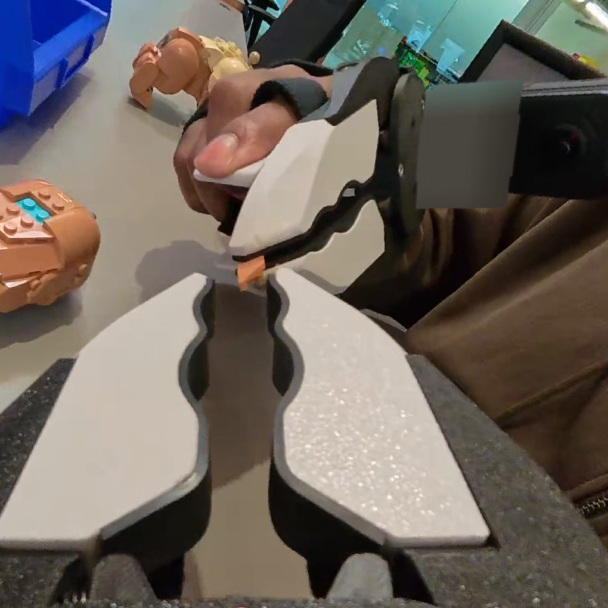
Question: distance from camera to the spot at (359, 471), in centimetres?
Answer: 7.3

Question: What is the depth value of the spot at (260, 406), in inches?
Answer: 10.1

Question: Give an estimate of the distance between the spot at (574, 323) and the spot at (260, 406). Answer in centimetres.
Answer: 19.1

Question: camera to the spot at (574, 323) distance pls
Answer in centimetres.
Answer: 30.5

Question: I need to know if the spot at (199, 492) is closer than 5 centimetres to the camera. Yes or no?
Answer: no

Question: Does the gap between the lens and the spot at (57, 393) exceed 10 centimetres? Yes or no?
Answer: no

